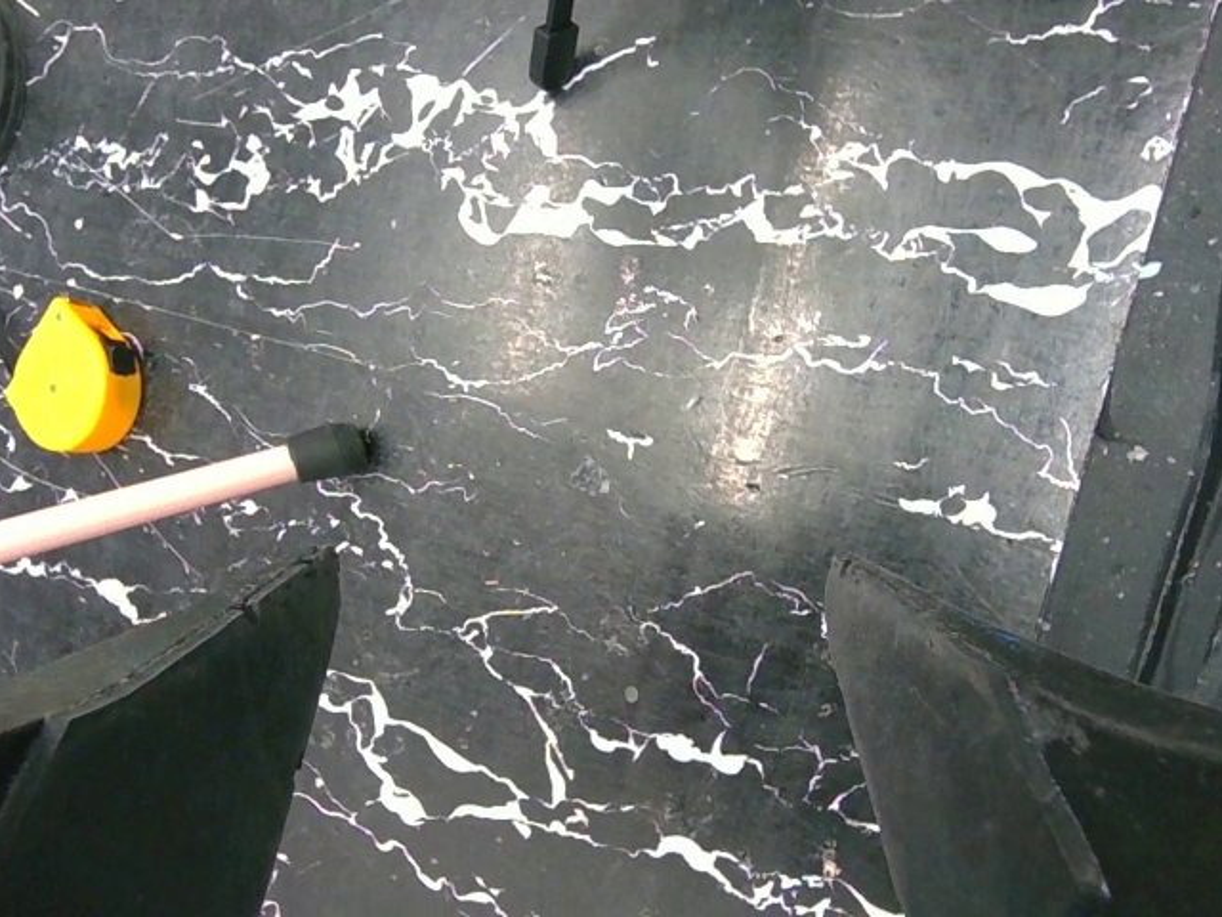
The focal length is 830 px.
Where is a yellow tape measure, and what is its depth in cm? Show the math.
Pixel: (75, 381)
Endpoints: (40, 446), (114, 328)
Size in pixels = sqrt((114 - 40)^2 + (446 - 328)^2) = 139 px
True size: about 5.9 cm
Distance from the camera = focal length * true size / size in pixels = 830 * 5.9 / 139 = 35.2 cm
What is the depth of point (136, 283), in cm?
35.9
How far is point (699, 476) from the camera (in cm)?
26.7
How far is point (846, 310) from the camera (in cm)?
25.1
